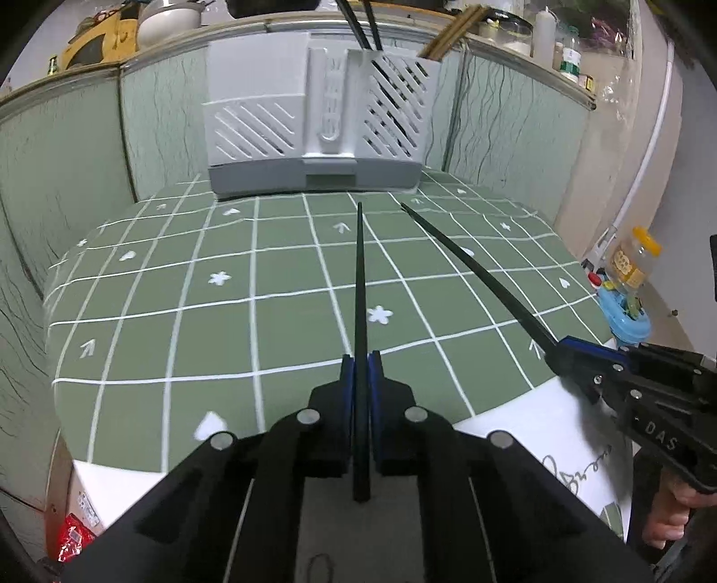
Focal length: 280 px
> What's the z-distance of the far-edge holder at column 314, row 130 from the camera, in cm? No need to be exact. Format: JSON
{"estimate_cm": 24}
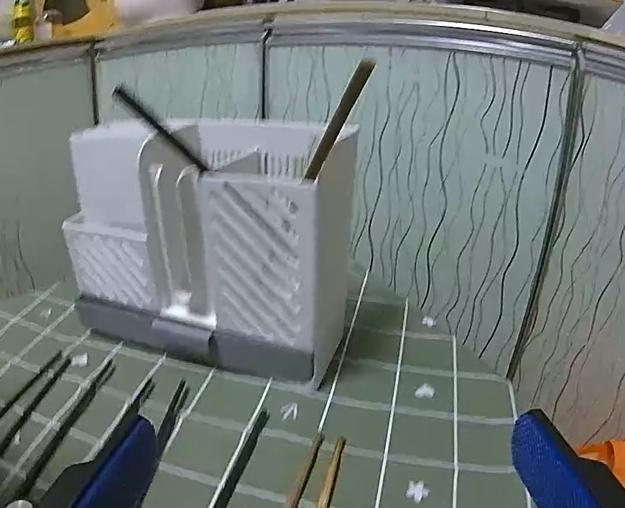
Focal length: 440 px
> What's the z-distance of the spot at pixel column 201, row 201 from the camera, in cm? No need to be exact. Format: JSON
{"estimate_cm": 28}
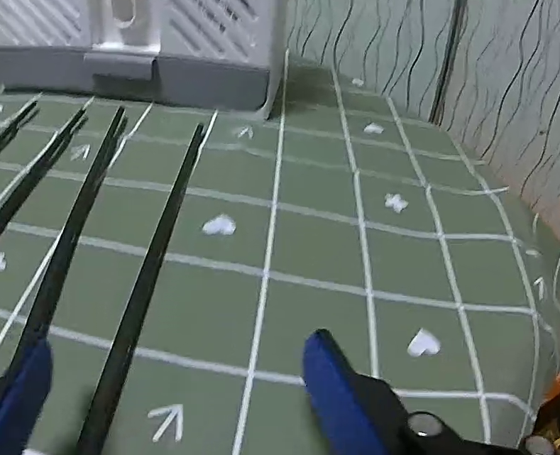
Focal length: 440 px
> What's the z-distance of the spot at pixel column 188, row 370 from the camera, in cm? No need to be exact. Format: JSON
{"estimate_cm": 15}
